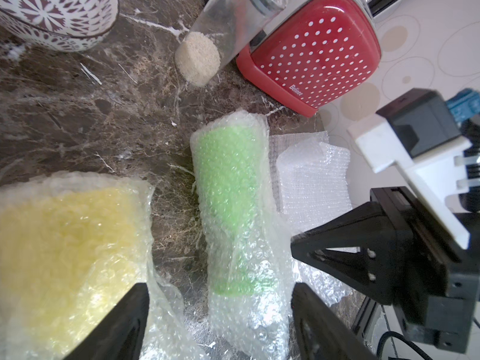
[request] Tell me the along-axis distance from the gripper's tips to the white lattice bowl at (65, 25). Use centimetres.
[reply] 18.6 cm
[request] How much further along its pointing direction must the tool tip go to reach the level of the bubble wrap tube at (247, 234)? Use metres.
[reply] 0.090 m
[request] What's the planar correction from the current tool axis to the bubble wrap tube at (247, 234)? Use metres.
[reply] right 0.027 m, down 0.045 m
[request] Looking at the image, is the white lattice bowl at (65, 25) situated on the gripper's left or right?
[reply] left
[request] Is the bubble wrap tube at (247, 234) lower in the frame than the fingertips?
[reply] no
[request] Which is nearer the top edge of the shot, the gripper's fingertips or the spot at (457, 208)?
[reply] the spot at (457, 208)
